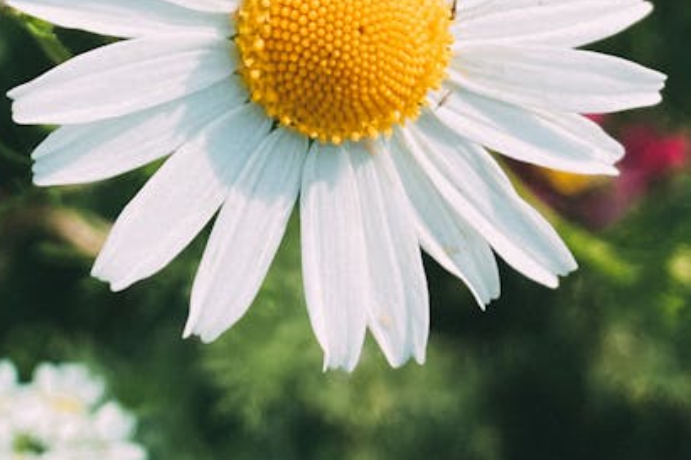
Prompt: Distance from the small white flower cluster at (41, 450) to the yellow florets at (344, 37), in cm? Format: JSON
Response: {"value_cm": 5.8}

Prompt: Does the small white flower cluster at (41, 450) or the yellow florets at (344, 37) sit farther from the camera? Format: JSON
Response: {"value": "small white flower cluster"}

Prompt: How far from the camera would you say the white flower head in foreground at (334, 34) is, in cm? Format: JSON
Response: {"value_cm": 13.1}

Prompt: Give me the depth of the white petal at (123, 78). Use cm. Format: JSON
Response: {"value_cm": 12.7}

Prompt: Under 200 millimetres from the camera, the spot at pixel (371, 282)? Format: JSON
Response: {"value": true}

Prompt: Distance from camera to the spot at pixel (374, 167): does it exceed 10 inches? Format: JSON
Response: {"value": false}

